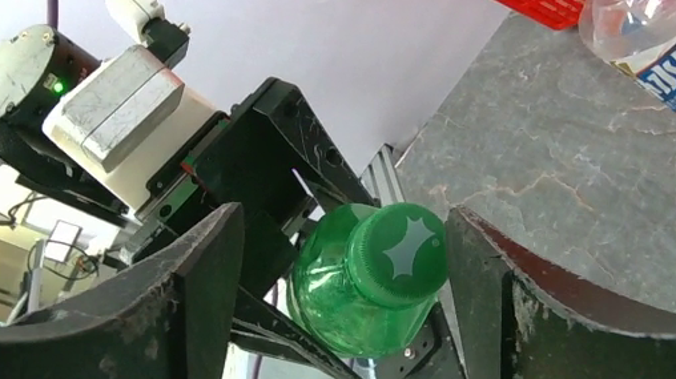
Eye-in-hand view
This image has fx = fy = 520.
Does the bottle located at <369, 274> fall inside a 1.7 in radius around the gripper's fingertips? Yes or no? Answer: Yes
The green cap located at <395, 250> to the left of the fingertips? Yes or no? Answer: No
